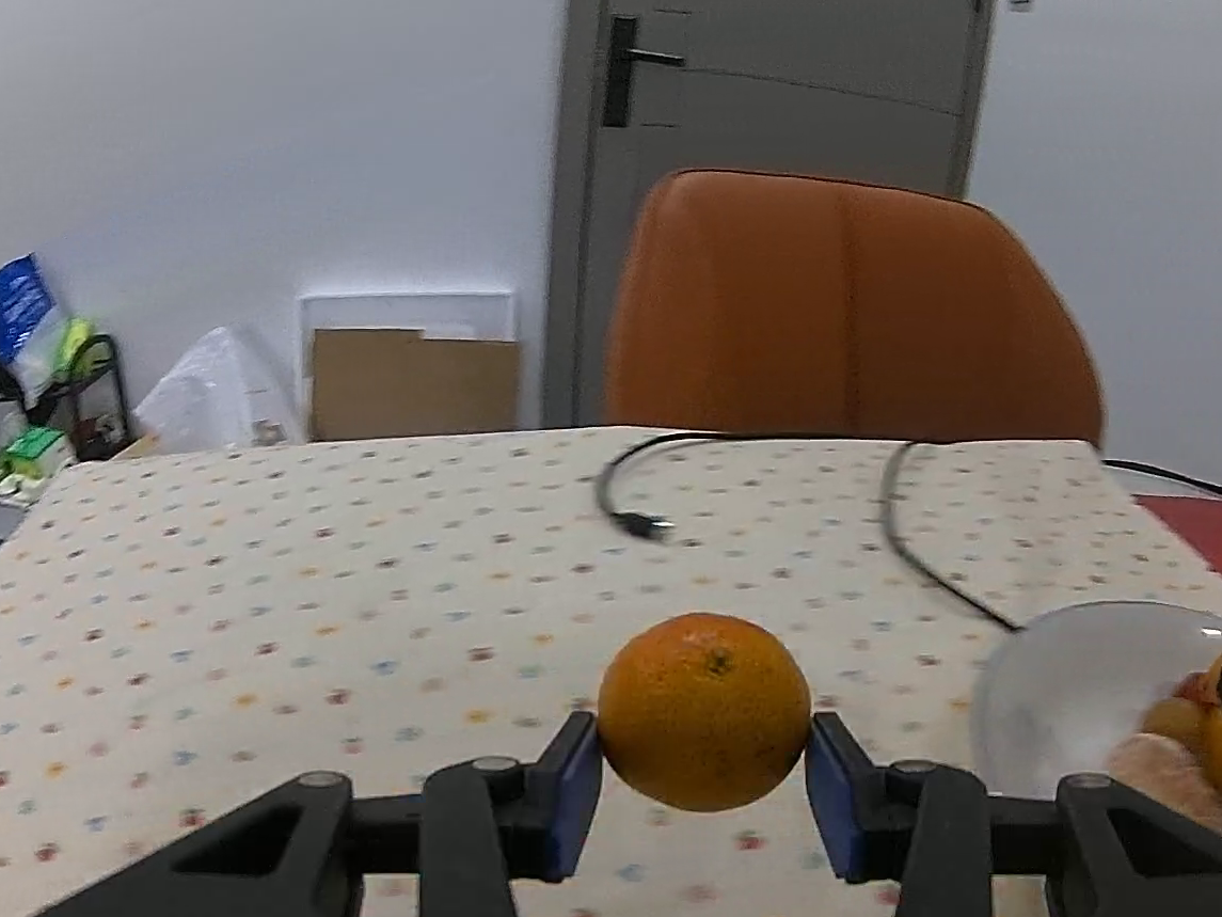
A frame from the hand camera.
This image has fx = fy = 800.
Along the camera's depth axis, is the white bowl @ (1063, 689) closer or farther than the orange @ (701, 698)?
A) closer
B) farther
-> B) farther
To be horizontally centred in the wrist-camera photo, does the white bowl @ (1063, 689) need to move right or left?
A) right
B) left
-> B) left
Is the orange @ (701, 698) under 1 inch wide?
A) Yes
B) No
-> B) No
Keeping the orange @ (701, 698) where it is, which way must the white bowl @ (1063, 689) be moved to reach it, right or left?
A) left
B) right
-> A) left
